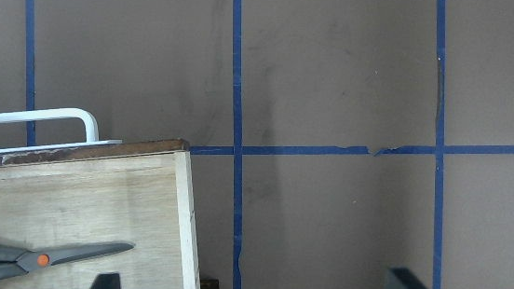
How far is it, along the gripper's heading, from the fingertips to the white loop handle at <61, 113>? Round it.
21 cm
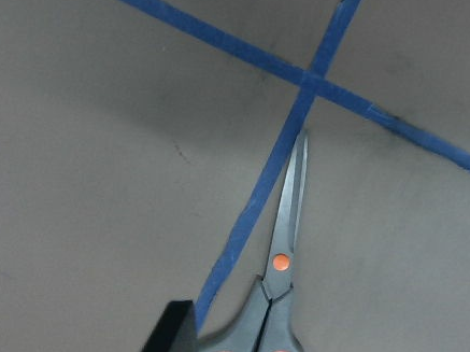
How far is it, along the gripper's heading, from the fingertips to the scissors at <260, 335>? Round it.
14 cm
